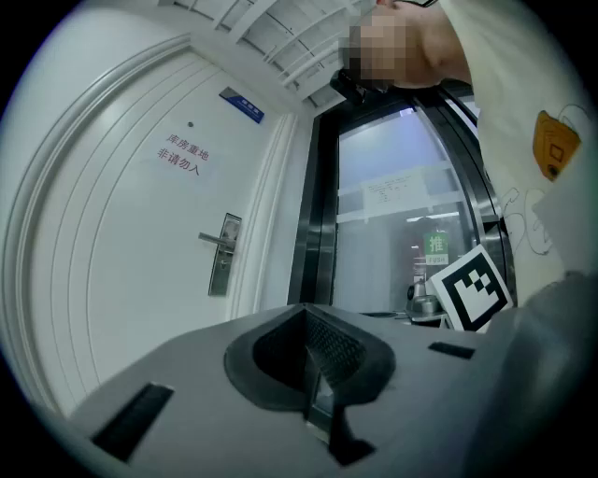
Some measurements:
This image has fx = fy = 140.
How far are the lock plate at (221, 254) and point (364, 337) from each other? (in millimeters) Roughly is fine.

552

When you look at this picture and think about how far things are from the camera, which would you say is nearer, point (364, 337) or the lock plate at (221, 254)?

point (364, 337)

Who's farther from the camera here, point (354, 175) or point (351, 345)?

point (354, 175)

